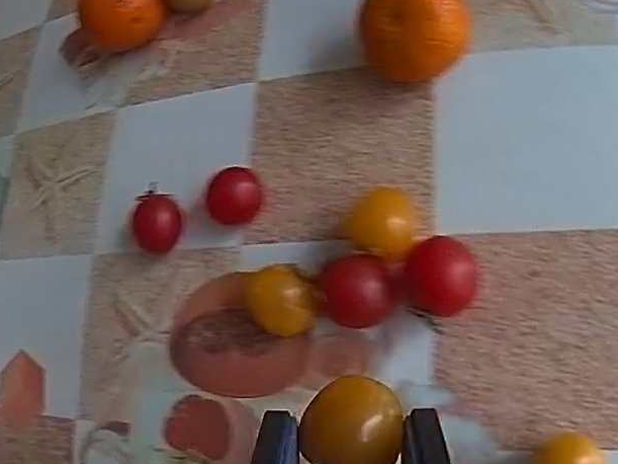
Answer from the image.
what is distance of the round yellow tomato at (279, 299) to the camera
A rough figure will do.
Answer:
It's roughly 18 cm from the lens.
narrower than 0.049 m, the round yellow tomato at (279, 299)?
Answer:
Yes
